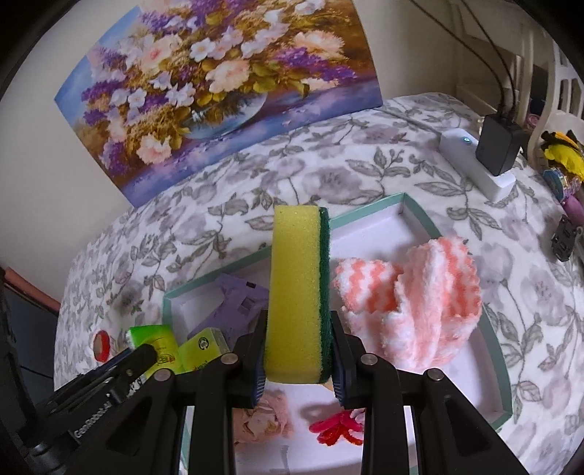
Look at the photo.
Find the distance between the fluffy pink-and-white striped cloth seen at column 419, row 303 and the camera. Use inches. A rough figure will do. 5
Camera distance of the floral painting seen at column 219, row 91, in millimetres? 289
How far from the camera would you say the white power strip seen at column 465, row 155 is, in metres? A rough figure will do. 0.20
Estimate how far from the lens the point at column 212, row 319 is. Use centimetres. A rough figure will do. 20
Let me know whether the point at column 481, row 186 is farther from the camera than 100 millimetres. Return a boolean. True
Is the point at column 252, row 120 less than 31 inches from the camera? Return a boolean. True
